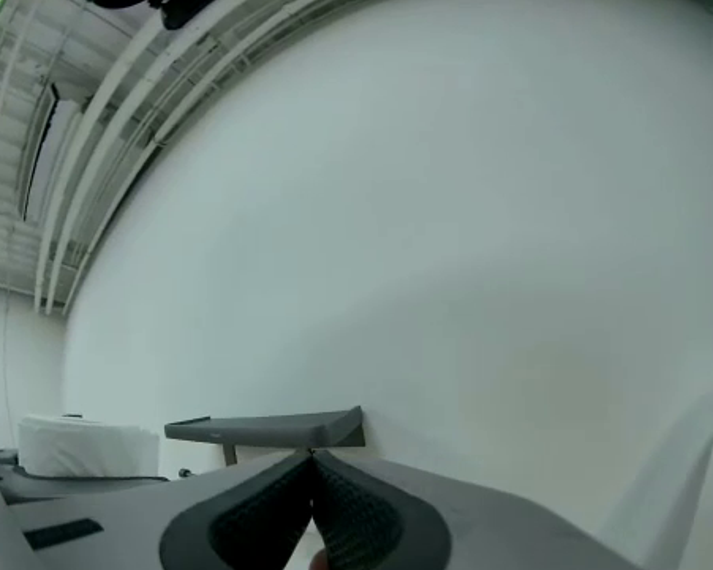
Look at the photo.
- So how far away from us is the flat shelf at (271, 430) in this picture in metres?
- Roughly 0.187m.
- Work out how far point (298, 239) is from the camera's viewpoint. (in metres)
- Roughly 0.402m.
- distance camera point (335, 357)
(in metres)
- Roughly 0.299m.
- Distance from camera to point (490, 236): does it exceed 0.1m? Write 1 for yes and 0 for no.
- 1
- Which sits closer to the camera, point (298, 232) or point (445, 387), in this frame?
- Point (445, 387).
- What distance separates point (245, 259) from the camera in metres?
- Roughly 0.442m.
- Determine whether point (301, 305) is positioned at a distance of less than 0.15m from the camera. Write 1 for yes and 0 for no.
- 0
